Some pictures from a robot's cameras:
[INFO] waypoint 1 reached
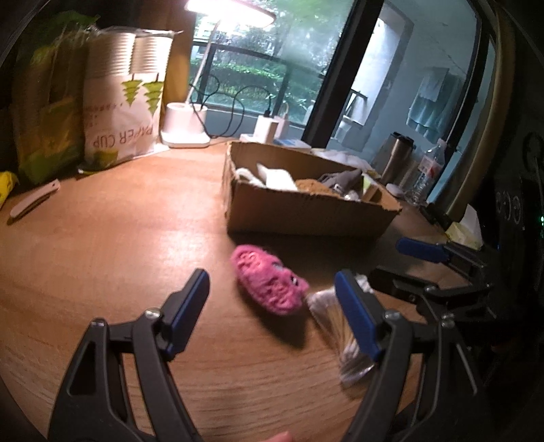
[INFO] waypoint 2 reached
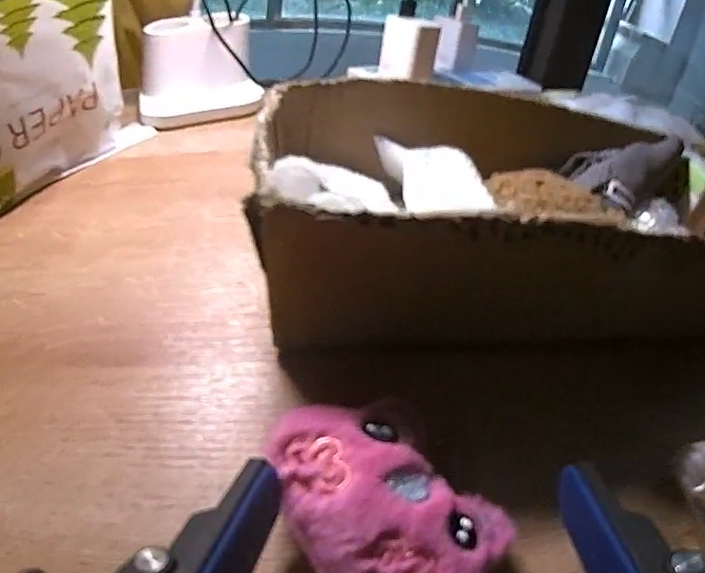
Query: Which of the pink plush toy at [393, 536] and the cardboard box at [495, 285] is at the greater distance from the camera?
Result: The cardboard box
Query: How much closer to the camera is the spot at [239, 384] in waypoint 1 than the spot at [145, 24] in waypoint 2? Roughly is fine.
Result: 244 millimeters
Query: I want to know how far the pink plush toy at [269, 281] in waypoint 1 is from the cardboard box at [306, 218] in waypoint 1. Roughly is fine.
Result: Roughly 102 millimeters
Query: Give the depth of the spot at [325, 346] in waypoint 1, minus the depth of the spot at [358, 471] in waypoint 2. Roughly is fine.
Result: 48 millimeters
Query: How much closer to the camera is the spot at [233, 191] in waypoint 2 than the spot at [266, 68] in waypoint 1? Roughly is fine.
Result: 234 millimeters
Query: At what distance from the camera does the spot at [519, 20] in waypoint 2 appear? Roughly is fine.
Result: Roughly 1793 millimeters
